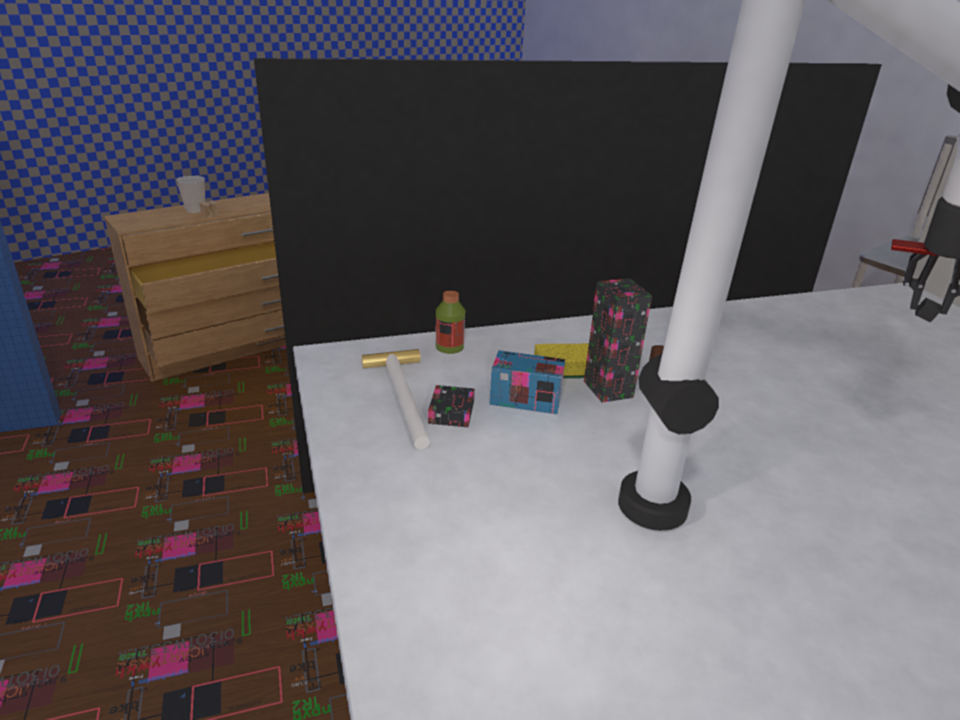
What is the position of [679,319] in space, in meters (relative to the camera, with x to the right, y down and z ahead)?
(0.241, -0.049, 0.830)

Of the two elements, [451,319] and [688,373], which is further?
[451,319]

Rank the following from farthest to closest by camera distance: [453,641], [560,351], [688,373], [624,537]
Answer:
[560,351], [624,537], [688,373], [453,641]

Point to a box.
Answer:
[616,339]

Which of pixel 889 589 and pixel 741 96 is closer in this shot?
pixel 741 96

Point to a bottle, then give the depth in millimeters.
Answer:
(450, 324), 1339 millimeters

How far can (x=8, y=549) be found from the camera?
172.1cm

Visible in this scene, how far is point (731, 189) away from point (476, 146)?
0.967 m

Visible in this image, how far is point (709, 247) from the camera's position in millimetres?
774

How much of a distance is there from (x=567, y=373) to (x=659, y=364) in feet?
1.338

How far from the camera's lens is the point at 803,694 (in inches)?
29.35

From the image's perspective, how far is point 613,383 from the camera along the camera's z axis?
4.010 ft

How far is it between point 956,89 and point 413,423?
0.831 m

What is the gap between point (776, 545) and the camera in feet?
3.088

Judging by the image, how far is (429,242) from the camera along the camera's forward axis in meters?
1.690

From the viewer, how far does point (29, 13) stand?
2939 millimetres

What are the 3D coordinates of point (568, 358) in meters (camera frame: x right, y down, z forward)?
(0.167, -0.003, 1.295)

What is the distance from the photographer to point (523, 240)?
5.791 feet

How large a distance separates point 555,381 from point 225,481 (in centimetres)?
122.5
